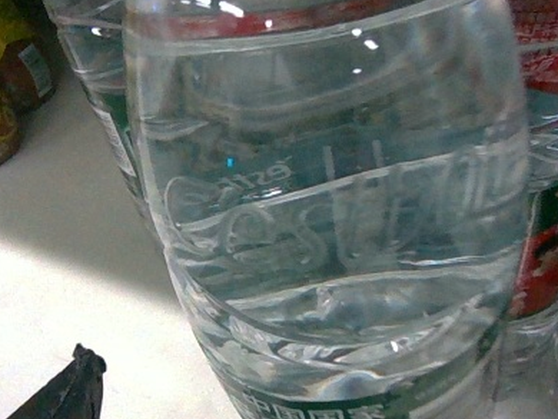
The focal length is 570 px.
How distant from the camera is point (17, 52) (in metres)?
0.388

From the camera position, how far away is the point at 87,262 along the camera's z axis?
325 millimetres

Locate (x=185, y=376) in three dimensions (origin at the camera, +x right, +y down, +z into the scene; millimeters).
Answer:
(-43, 76, 256)

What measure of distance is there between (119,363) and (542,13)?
0.758ft

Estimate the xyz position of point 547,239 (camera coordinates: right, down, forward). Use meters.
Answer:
(0.072, 0.008, 0.152)

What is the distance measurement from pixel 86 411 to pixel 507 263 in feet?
0.228

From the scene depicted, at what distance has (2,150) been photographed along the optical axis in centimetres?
39.4

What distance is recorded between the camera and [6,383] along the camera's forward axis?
0.899 ft

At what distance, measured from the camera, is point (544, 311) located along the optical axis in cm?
17.7

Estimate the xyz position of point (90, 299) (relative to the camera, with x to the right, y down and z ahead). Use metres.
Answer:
(-0.101, 0.048, 0.304)

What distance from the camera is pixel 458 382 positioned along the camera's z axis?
0.088m

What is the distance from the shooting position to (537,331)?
18.6 centimetres

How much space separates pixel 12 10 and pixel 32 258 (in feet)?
0.554

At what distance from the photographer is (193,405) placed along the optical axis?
0.801 ft

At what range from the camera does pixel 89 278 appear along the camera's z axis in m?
0.316
